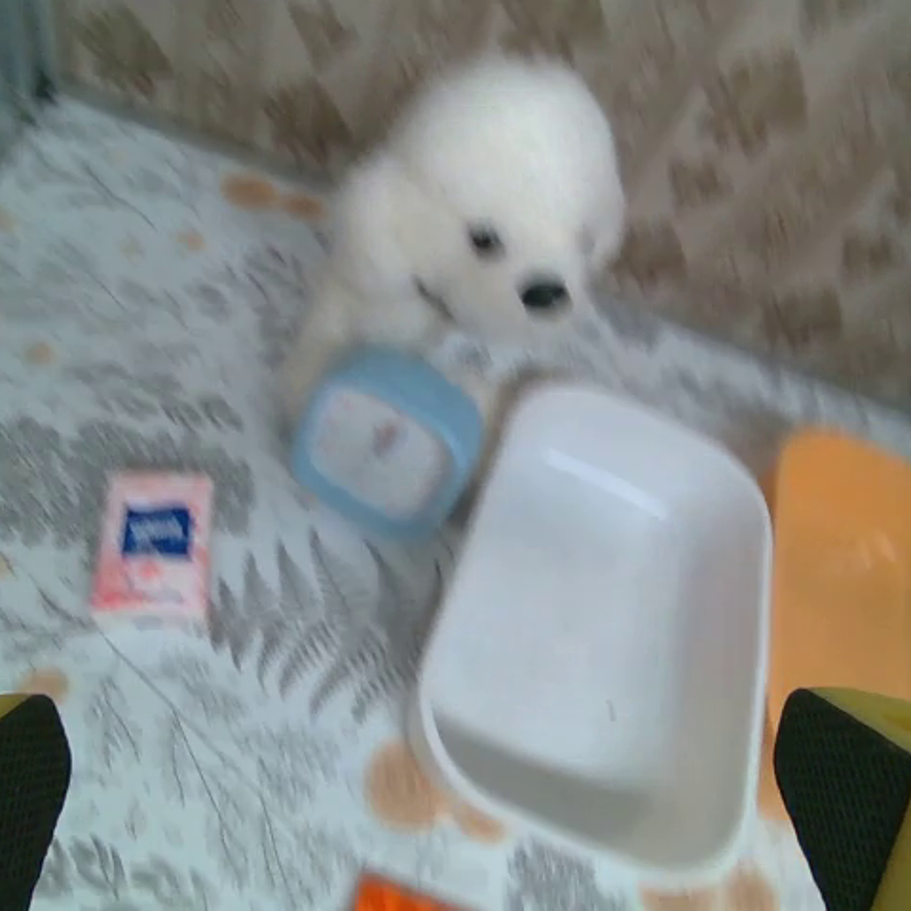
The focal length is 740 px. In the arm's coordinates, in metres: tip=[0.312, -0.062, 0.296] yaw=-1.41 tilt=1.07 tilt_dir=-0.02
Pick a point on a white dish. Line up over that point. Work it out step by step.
White dish: pixel (608, 627)
Where the gripper would land: (226, 883)
Gap right in the image ≈ 0.199 m
Gap up in the image ≈ 0.130 m
Image right, in the arm's axes = (cos(yaw), sin(yaw)) = (cos(-1.41), sin(-1.41)) = (0.160, -0.987)
Image up, in the arm's axes = (-sin(yaw), cos(yaw)) = (0.987, 0.160)
Move = gap right * image right + gap up * image up = 0.199 * (0.160, -0.987) + 0.130 * (0.987, 0.160) = (0.160, -0.176) m
Target = tip + move = (0.312, -0.062) + (0.160, -0.176) = (0.472, -0.238) m
Distance to move = sqrt(0.160^2 + (-0.176)^2) = 0.238 m
Already lined up (within 0.02 m)? 0.238 >= 0.02, so no
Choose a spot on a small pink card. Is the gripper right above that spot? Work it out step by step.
Small pink card: pixel (156, 545)
Where the gripper would land: (226, 883)
Gap right in the image ≈ -0.053 m
Gap up in the image ≈ 0.138 m
Image right, in the arm's axes = (cos(yaw), sin(yaw)) = (cos(-1.41), sin(-1.41)) = (0.160, -0.987)
Image up, in the arm's axes = (-sin(yaw), cos(yaw)) = (0.987, 0.160)
Move = gap right * image right + gap up * image up = -0.053 * (0.160, -0.987) + 0.138 * (0.987, 0.160) = (0.128, 0.074) m
Target = tip + move = (0.312, -0.062) + (0.128, 0.074) = (0.440, 0.012) m
Distance to move = sqrt(0.128^2 + 0.074^2) = 0.148 m
Lined up (within 0.02 m)? 0.148 >= 0.02, so no
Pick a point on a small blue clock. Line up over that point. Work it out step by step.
Small blue clock: pixel (386, 441)
Where the gripper would land: (226, 883)
Gap right in the image ≈ 0.052 m
Gap up in the image ≈ 0.193 m
Image right, in the arm's axes = (cos(yaw), sin(yaw)) = (cos(-1.41), sin(-1.41)) = (0.160, -0.987)
Image up, in the arm's axes = (-sin(yaw), cos(yaw)) = (0.987, 0.160)
Move = gap right * image right + gap up * image up = 0.052 * (0.160, -0.987) + 0.193 * (0.987, 0.160) = (0.199, -0.020) m
Target = tip + move = (0.312, -0.062) + (0.199, -0.020) = (0.511, -0.082) m
Distance to move = sqrt(0.199^2 + (-0.020)^2) = 0.200 m
Already lined up (within 0.02 m)? 0.200 >= 0.02, so no
